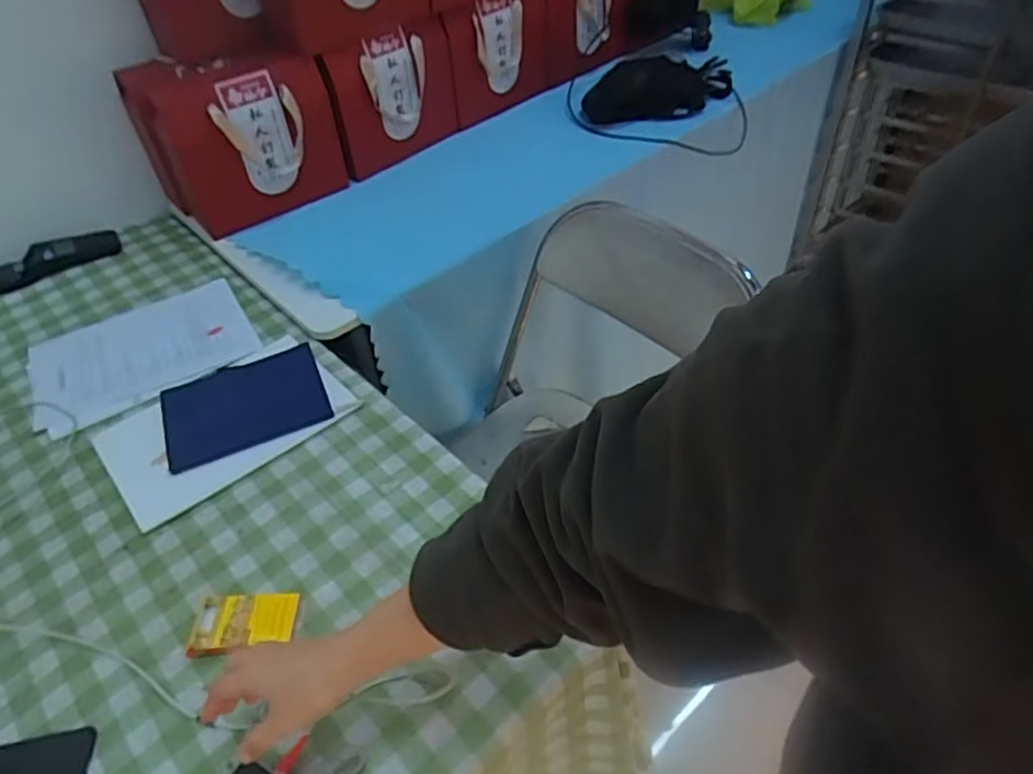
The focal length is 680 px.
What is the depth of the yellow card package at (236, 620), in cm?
69.3
